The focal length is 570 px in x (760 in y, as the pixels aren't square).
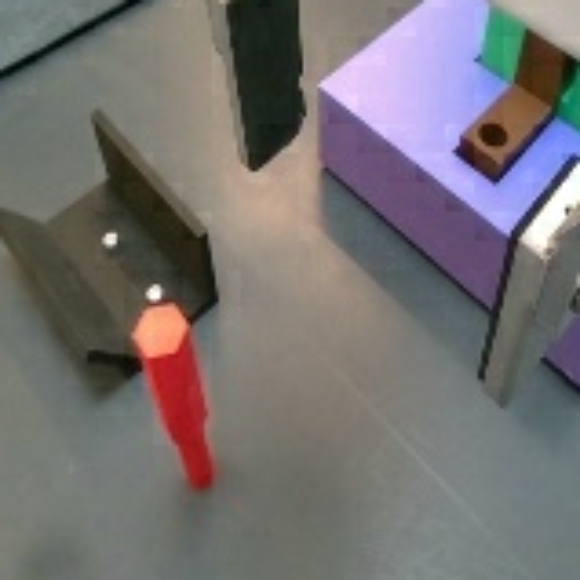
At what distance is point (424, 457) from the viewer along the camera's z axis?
31.7 centimetres

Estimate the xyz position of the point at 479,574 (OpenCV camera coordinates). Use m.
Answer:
(0.099, 0.112, 0.282)

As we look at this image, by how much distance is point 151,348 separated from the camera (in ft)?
0.785

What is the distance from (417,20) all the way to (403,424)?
24.4cm

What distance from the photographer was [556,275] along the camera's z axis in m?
0.104

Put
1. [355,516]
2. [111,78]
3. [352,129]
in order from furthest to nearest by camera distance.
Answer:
[111,78] > [352,129] > [355,516]

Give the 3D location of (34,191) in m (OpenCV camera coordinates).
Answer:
(-0.185, -0.053, 0.440)

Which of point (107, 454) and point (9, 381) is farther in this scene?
point (9, 381)

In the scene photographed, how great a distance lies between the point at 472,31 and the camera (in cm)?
43.2

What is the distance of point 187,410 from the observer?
264 millimetres

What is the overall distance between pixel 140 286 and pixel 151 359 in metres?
0.151

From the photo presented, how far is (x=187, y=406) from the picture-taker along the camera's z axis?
263 mm

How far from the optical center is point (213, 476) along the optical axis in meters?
0.317

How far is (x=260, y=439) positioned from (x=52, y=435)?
4.71 inches

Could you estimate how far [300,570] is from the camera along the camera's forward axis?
11.36 inches

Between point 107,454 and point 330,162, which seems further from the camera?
point 330,162

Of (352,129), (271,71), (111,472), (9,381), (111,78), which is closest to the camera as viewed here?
(271,71)

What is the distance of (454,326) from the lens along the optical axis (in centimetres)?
36.3

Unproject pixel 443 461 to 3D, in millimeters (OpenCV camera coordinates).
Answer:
(88, 74, 315)

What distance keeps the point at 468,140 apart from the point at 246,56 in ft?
0.789

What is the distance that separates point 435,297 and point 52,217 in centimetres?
26.7

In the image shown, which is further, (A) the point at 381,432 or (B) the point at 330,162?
(B) the point at 330,162

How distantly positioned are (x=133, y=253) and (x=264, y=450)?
0.143 meters
